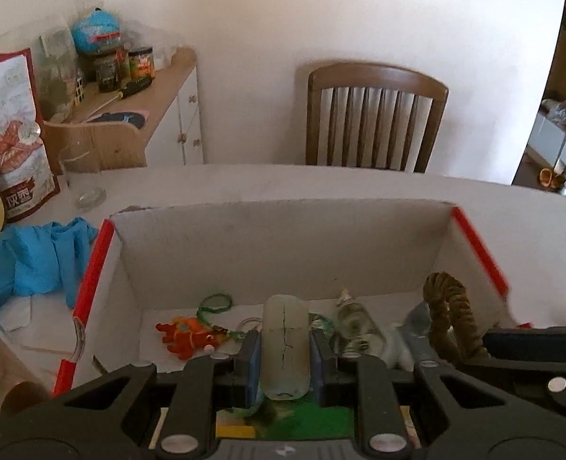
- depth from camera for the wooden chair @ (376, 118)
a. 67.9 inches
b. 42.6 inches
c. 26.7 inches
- b
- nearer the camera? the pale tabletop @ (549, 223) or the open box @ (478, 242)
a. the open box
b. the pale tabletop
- a
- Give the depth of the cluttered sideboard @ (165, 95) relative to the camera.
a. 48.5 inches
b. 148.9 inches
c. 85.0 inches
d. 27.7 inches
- d
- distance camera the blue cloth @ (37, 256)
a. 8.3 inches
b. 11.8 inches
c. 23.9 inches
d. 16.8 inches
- b
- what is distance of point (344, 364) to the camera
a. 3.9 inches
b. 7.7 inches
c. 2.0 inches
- a
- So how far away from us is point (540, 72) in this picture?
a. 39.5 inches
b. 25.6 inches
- a
